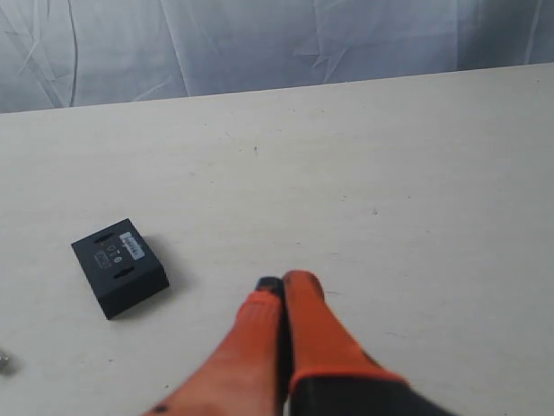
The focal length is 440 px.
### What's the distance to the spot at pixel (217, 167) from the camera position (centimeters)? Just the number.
51.9

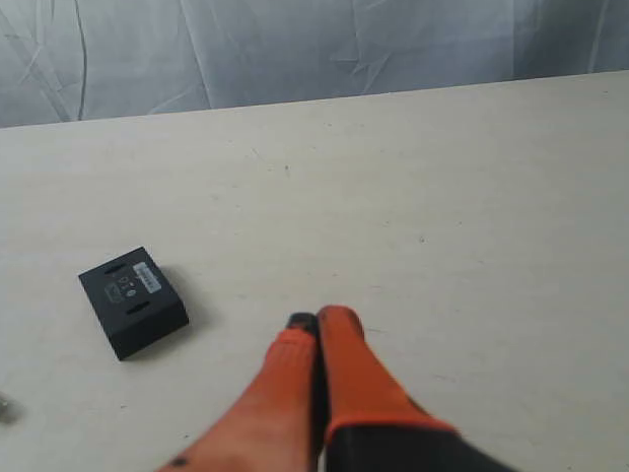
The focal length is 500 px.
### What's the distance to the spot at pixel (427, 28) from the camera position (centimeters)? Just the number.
73.2

